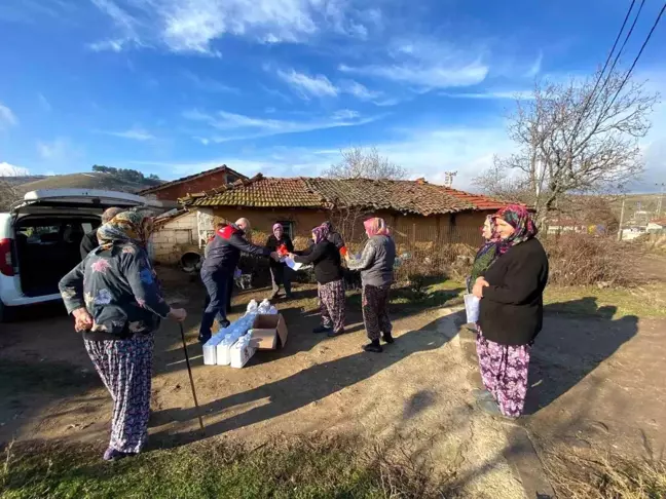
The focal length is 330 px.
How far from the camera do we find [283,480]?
7.27 feet

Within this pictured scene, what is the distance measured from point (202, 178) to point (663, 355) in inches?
1035

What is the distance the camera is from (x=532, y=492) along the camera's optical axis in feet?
7.06

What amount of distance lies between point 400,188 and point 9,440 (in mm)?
14917

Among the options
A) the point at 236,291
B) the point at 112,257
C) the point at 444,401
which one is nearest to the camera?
the point at 112,257

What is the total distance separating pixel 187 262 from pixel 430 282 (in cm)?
813

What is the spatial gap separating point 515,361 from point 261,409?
2339 millimetres

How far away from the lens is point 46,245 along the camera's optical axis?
7184 mm

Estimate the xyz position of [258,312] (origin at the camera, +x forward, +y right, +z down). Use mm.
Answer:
(4984, -1134, 962)

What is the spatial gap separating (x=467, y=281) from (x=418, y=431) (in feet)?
7.42

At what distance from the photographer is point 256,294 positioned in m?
7.87

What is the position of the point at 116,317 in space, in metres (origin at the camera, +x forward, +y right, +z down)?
(2.23, -1.47, 0.46)

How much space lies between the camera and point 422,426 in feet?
9.46

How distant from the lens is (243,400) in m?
3.24

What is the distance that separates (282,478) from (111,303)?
1.66 meters

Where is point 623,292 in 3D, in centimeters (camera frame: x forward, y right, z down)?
(803, 712, 105)

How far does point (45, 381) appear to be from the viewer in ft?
11.7

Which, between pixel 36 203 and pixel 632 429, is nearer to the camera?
pixel 632 429

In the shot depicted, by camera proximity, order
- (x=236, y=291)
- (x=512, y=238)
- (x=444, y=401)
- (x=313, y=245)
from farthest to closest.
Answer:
(x=236, y=291), (x=313, y=245), (x=444, y=401), (x=512, y=238)

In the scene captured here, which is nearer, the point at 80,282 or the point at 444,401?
the point at 80,282

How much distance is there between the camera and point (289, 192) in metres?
12.9

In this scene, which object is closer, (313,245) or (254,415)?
(254,415)

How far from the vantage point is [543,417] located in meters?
3.01
